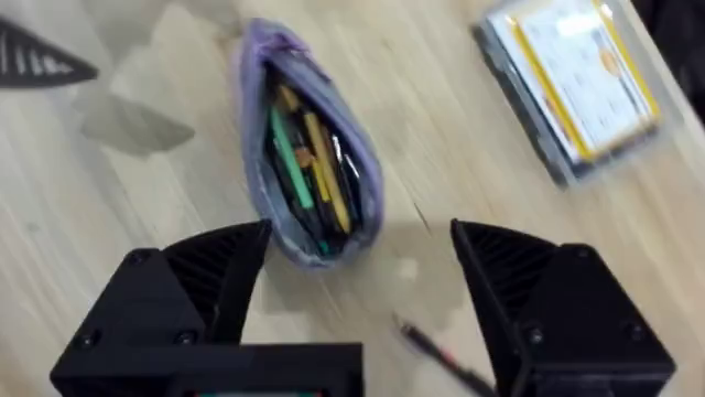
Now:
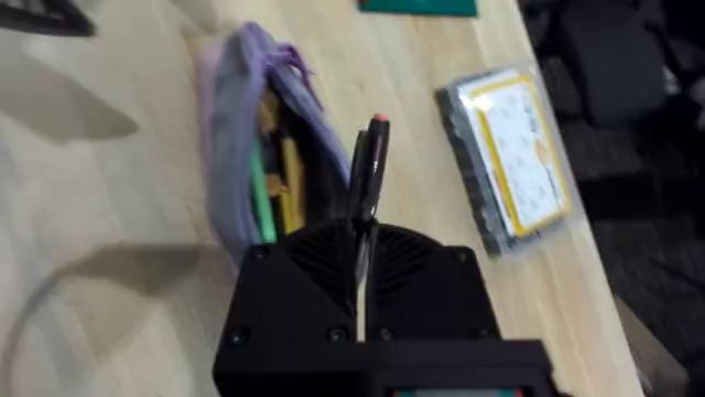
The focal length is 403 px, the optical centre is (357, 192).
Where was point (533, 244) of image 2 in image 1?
[614, 165]
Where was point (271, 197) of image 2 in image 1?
[303, 169]
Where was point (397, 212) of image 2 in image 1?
[441, 157]
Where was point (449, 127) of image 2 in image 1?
[490, 61]
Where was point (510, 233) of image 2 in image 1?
[574, 159]
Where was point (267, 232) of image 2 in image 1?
[304, 201]
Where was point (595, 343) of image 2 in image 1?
out of view
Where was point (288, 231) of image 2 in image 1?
[325, 196]
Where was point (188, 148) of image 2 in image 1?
[237, 140]
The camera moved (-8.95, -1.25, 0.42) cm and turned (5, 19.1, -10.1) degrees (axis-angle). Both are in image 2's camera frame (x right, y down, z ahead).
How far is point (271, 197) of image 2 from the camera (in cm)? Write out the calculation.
Same point in image 1: (303, 169)
Lens distortion: small
With the camera's turn undone = (303, 169) rotated by (-5, -19.1, 10.1) degrees = (157, 181)
Disparity in x = 157 − 271 = -114 px
Pixels from centre = 157 − 357 = -200 px
Depth = (focal length × move right − pixels from centre × move ahead) / disparity = (403 × (-8.95) − (-200) × 0.42) / (-114) = (-3606.85 − (-84)) / (-114) = -3522.85 / (-114) = 30.9 cm
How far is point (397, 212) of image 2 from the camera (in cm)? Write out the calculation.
Same point in image 1: (441, 157)
Lens distortion: small
With the camera's turn undone = (441, 157) rotated by (-5, -19.1, 10.1) degrees = (307, 196)
Disparity in x = 307 − 397 = -90 px
Pixels from centre = 307 − 357 = -50 px
Depth = (focal length × move right − pixels from centre × move ahead) / disparity = (403 × (-8.95) − (-50) × 0.42) / (-90) = (-3606.85 − (-21)) / (-90) = -3585.85 / (-90) = 39.8 cm
